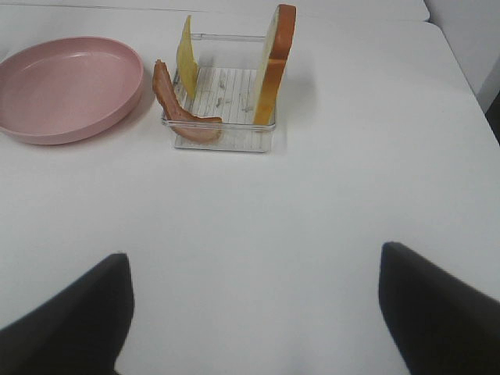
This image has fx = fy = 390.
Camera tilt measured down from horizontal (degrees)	52
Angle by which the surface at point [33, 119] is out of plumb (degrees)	89
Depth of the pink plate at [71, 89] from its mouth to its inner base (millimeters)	24
